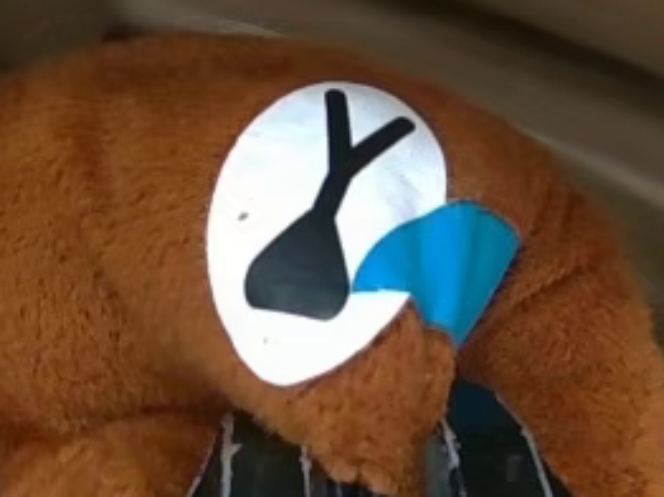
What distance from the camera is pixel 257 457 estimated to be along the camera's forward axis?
0.077m

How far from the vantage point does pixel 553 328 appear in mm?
96

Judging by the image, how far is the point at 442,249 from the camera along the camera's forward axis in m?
0.088

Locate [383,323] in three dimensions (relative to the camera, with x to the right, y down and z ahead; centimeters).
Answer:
(0.4, 0.6, 8.2)

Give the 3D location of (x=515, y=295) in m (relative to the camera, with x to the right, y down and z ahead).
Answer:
(0.017, 0.005, 0.096)

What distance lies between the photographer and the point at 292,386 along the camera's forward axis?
79 mm

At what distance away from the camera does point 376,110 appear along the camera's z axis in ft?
0.315

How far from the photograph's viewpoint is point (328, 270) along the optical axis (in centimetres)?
8.4

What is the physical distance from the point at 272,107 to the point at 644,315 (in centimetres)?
4.5

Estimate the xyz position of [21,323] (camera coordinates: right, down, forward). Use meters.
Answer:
(-0.030, 0.007, 0.094)

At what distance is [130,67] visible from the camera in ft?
0.344

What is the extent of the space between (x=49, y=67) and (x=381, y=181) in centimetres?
4.1

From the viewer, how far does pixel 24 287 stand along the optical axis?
9.4 centimetres

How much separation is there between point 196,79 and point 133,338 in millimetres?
28

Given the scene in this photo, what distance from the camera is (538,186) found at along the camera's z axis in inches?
4.02
